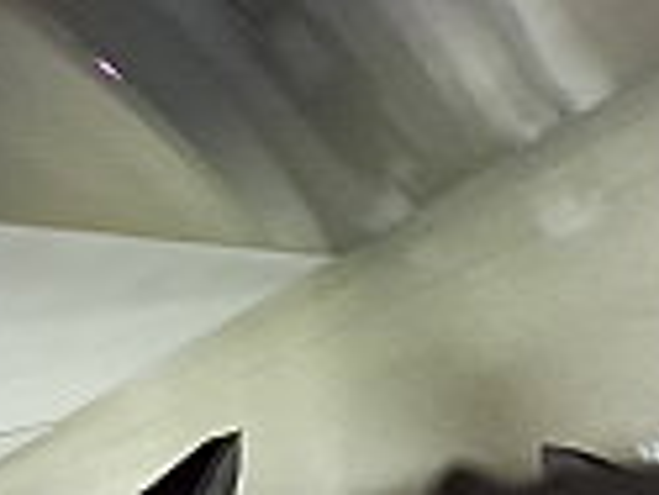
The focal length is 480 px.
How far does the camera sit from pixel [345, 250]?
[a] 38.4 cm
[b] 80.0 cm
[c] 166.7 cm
b
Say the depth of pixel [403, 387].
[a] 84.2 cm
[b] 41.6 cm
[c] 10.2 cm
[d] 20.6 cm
a
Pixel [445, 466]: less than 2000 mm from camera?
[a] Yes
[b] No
a
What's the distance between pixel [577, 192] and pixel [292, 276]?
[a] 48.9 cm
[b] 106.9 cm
a
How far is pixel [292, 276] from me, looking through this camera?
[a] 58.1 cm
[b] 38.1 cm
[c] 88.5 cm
c
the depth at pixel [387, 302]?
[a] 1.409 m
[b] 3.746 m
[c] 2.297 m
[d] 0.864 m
d
